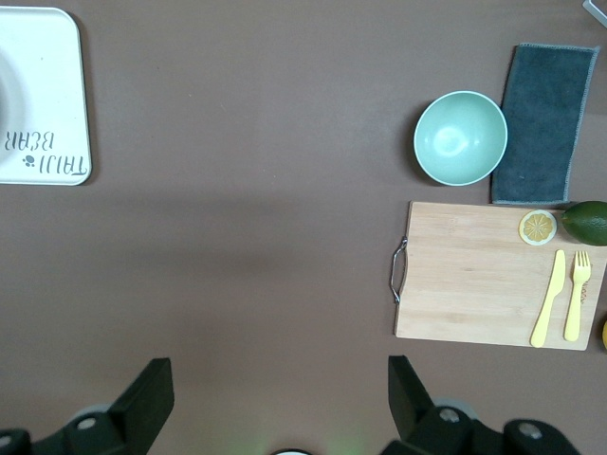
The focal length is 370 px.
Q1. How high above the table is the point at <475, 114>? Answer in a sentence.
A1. Its height is 22 millimeters.

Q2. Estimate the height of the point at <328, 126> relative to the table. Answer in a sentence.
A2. Its height is 0 millimeters.

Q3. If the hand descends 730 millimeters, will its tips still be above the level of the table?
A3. No

